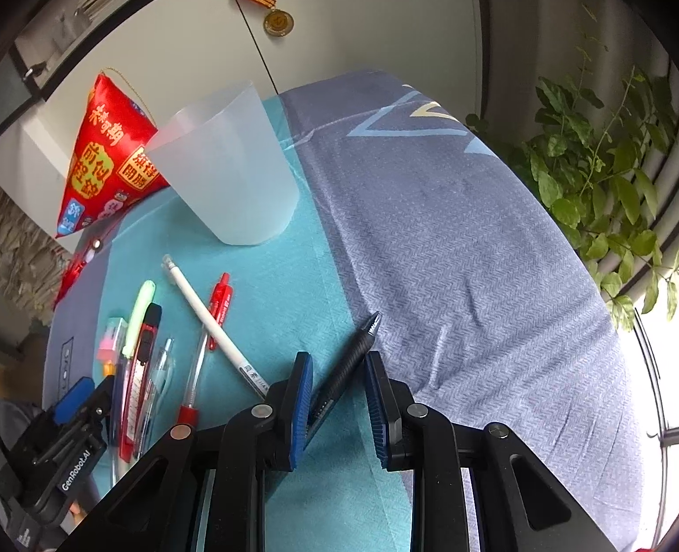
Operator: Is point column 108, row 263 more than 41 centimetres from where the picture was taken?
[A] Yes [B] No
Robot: B
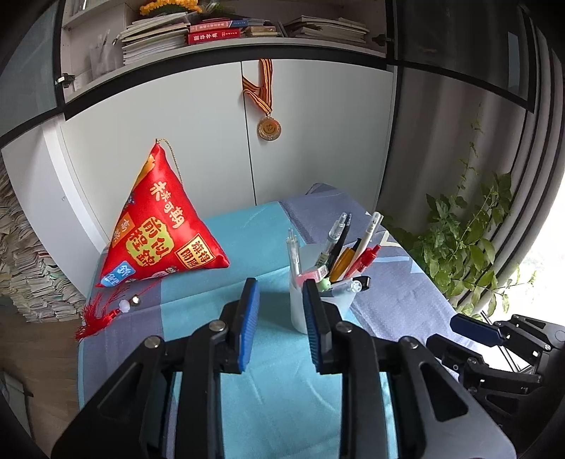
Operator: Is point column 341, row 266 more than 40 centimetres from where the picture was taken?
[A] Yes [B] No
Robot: B
